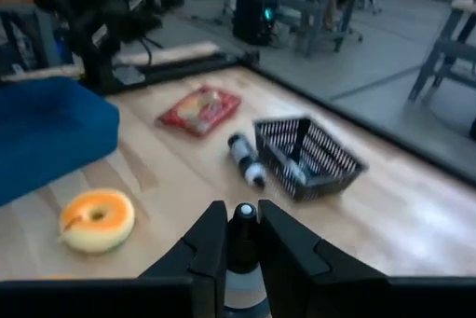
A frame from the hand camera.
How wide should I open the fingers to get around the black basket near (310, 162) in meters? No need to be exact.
approximately 0.16 meters

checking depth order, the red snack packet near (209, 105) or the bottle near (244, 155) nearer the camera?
the bottle

